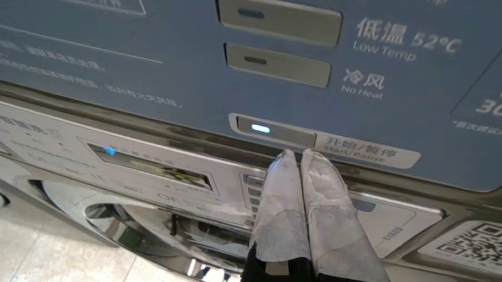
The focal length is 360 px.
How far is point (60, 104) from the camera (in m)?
0.154
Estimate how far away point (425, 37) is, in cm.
7.5
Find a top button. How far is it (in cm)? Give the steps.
Position in the image: (288, 20)
Edge pixels: (219, 7), (339, 30)
Size in the image = √((339 - 219)² + (30 - 7)²) = 122 px
Real size ≈ 2.8 cm
Depth = focal length · real size / size in the image = 360 · 2.8 / 122 = 8.3 cm
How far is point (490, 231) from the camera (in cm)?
16.8
